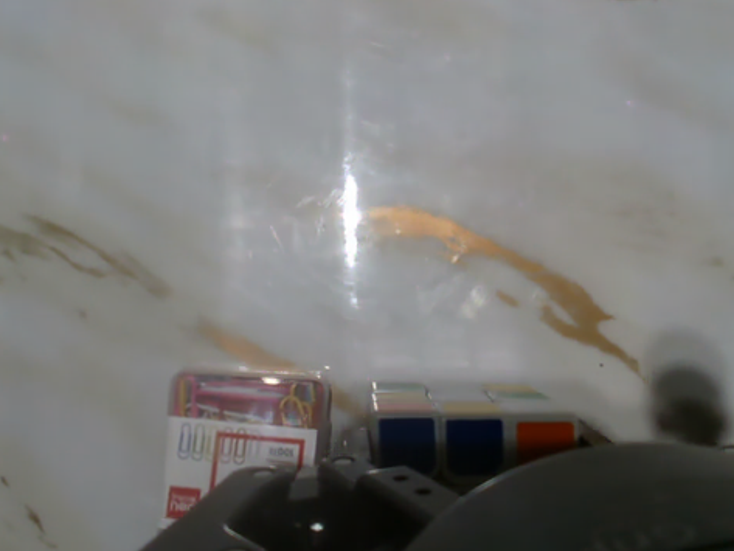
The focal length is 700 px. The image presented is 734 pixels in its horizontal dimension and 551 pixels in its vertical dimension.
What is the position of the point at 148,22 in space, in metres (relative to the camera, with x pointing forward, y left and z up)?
(0.257, 0.080, 0.093)

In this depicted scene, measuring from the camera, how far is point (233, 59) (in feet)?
0.842

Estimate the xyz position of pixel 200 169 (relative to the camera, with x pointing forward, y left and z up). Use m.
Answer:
(0.254, 0.060, 0.038)

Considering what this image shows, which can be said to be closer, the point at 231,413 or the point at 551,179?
the point at 231,413

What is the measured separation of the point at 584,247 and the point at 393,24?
0.107 meters

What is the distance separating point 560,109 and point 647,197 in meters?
0.044

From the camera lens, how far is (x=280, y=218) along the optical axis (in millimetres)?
253

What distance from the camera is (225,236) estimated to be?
0.252m

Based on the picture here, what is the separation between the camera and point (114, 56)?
25.5 centimetres

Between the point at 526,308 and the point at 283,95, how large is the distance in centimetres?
11.7

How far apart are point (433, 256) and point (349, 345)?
4.4 centimetres

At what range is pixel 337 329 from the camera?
251 mm

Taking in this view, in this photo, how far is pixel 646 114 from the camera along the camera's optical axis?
10.18 inches

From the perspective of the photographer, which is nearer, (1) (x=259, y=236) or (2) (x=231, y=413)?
(2) (x=231, y=413)

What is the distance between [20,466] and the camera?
0.245 metres

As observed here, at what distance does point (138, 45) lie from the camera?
25.6 cm

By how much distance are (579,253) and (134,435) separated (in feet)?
0.563

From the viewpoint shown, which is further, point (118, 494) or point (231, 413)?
point (118, 494)

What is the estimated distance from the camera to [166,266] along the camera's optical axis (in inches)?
9.88

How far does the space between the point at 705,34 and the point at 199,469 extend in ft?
0.767

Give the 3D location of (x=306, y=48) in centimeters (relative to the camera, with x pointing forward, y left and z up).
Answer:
(25.8, 2.2, 8.3)
